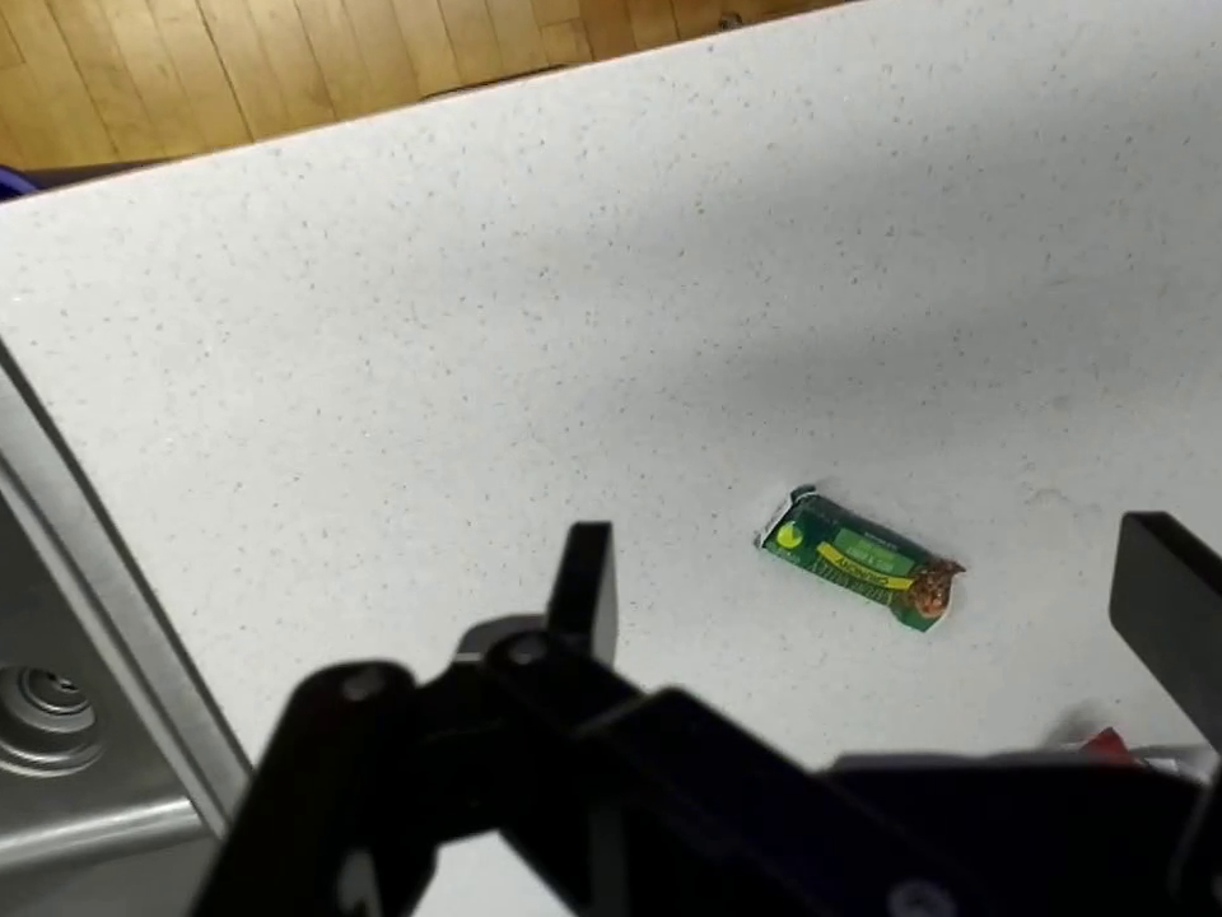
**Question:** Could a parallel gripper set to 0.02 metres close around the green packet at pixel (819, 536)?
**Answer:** No.

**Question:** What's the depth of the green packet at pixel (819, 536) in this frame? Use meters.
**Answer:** 0.530 metres.

